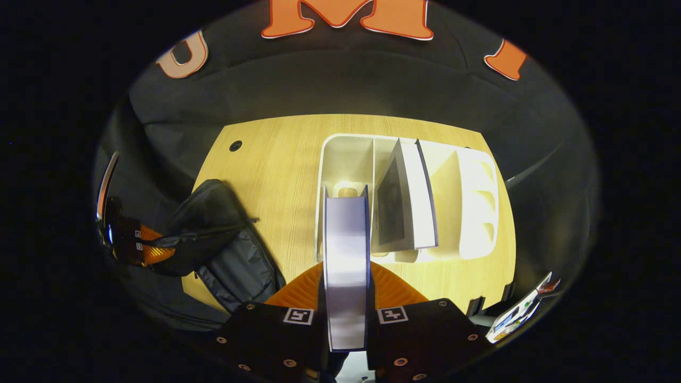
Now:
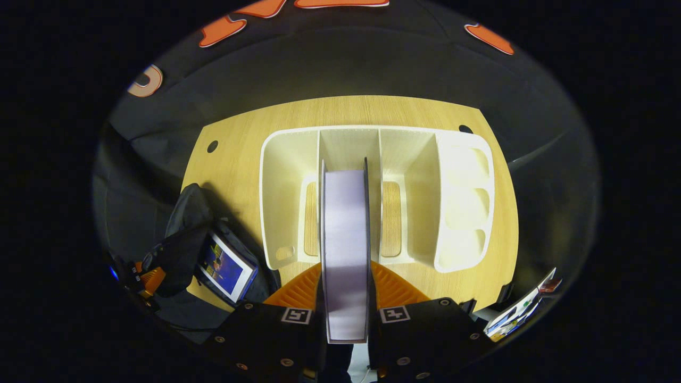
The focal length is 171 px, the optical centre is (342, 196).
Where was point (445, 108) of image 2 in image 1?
[453, 131]
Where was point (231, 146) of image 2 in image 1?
[256, 148]
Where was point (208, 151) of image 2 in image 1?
[231, 150]
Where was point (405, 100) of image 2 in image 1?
[420, 123]
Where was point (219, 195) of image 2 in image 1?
[240, 195]
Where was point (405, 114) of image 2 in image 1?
[420, 135]
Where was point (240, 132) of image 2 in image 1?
[266, 136]
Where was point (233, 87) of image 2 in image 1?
[272, 90]
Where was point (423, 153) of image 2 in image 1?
[445, 165]
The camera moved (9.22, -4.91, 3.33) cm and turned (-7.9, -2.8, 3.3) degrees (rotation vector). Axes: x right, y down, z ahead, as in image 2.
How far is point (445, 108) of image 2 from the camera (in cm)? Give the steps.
In image 1: (453, 131)
Lens distortion: too large to triangulate
Estimated depth: about 42.9 cm
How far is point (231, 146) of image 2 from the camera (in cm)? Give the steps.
In image 1: (256, 148)
Lens distortion: too large to triangulate
Estimated depth: about 46.1 cm
